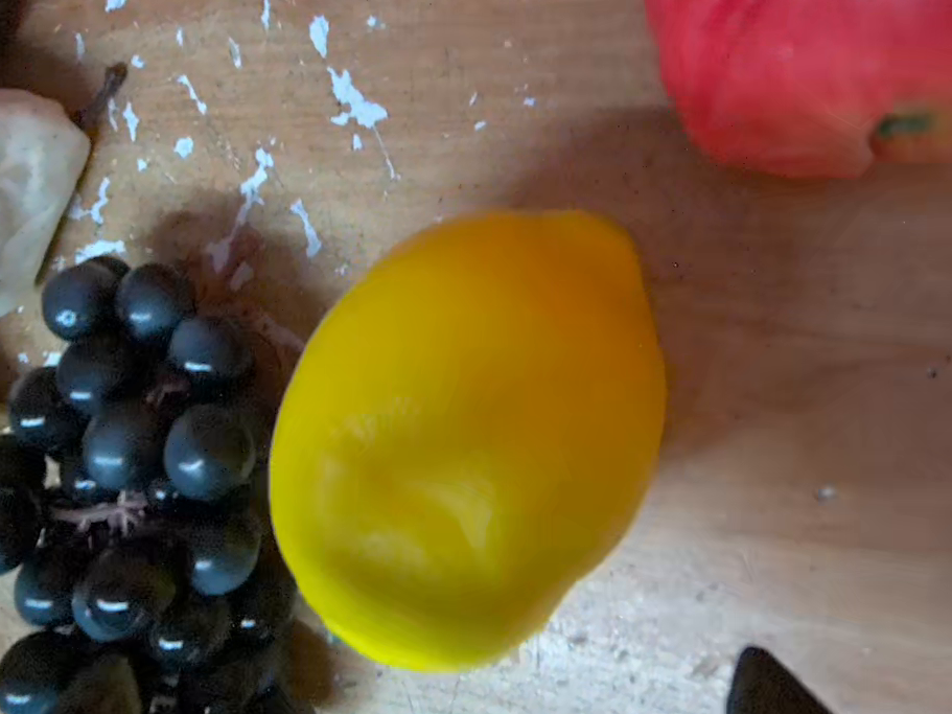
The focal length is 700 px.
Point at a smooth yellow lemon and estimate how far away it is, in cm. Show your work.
Location: (466, 439)
Opposite edges: (337, 305), (610, 550)
Size in the image = sqrt((610 - 337)^2 + (550 - 305)^2) = 367 px
Actual size ≈ 6.1 cm
Depth = focal length * actual size / size in the image = 700 * 6.1 / 367 = 11.6 cm
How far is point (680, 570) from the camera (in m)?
0.152
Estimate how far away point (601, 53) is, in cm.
15.7
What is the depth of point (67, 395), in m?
0.158
